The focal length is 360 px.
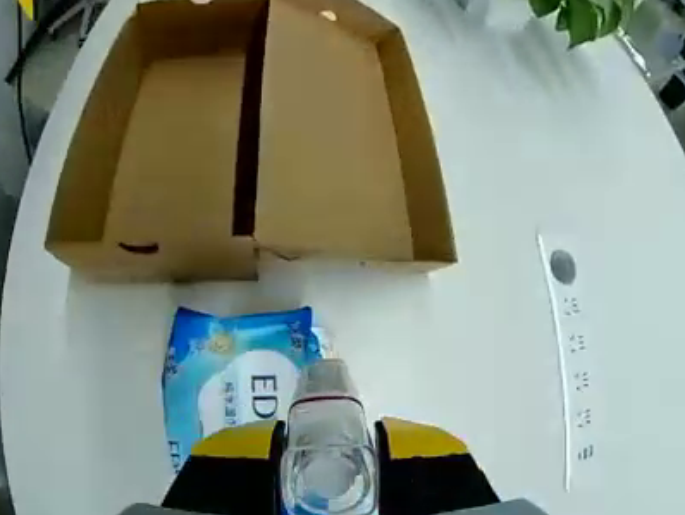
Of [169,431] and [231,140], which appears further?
[231,140]

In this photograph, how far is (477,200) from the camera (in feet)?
1.18

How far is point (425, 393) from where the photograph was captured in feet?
0.94

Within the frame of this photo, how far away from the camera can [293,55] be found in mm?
288

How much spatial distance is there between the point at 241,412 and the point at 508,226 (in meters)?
0.31

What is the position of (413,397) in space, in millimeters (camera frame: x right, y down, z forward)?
(60, 116, 283)

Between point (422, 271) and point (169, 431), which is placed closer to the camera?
point (169, 431)

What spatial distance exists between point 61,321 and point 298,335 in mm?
222

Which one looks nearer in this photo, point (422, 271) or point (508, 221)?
point (422, 271)

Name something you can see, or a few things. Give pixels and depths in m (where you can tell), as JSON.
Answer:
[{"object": "blue wipes pack", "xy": [240, 386], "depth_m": 0.229}, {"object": "white desk", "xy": [518, 166], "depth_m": 0.387}, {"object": "shoe box", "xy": [252, 138]}, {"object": "clear bottle", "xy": [331, 457]}]

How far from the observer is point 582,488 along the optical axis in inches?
10.69

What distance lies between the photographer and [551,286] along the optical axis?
1.116ft

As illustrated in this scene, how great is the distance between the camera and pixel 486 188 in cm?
36.6

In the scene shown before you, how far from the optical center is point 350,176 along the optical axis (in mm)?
286

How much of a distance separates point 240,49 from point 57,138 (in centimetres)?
24.2

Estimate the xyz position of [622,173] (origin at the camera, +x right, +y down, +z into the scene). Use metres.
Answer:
(0.439, -0.133, 0.433)

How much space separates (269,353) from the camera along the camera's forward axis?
24.2 centimetres

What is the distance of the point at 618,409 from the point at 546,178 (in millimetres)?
296
